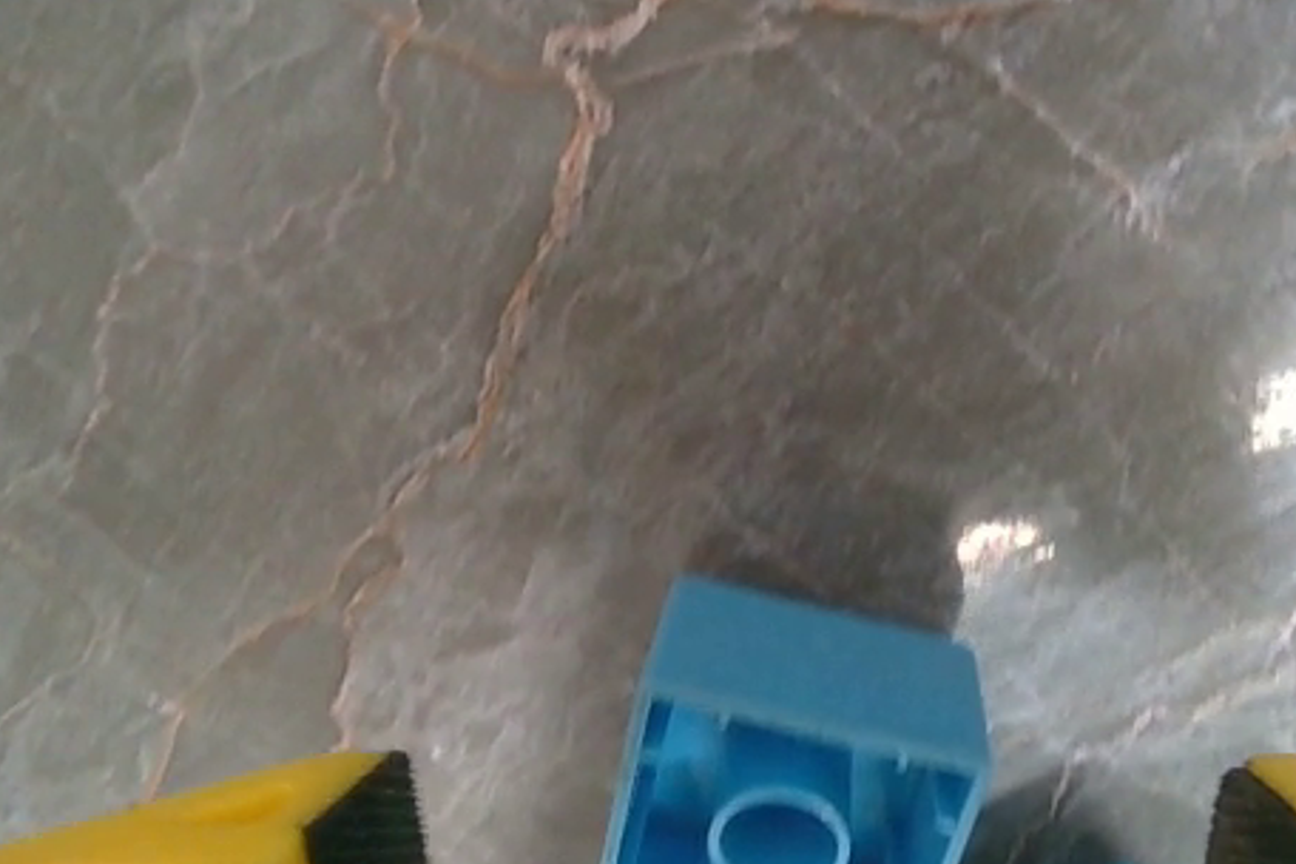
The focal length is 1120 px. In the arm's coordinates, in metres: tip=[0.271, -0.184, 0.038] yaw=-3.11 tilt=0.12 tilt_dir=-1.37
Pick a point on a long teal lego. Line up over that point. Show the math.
Long teal lego: pixel (788, 834)
Going straight down, the gripper lands at: (817, 765)
Offset right in the image ≈ -0.003 m
Offset up in the image ≈ -0.010 m
Image right, in the arm's axes = (cos(yaw), sin(yaw)) = (cos(-3.11), sin(-3.11)) = (-1.000, -0.032)
Image up, in the arm's axes = (-sin(yaw), cos(yaw)) = (0.032, -1.000)
Move = offset right * image right + offset up * image up = -0.003 * (-1.000, -0.032) + (-0.010) * (0.032, -1.000) = (0.003, 0.010) m
New position = tip + move = (0.271, -0.184) + (0.003, 0.010) = (0.274, -0.174) m
Length of the move = sqrt(0.003^2 + 0.010^2) = 0.010 m
Lined up before moving (within 0.02 m)? 0.010 < 0.02, so yes
